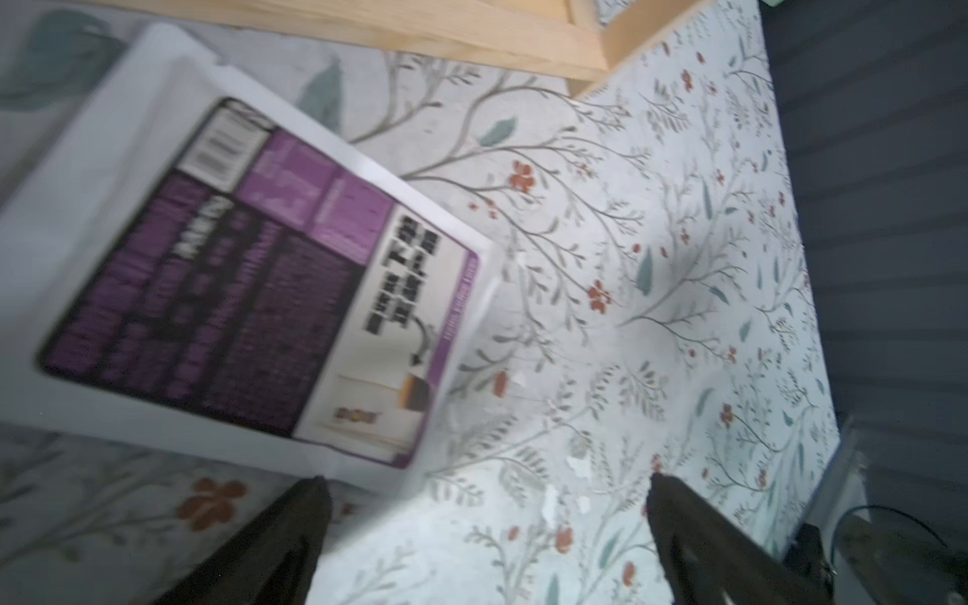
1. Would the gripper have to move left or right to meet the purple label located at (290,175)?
left
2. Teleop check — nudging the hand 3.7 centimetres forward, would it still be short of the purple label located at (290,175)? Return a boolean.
true
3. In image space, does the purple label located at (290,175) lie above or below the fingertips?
above
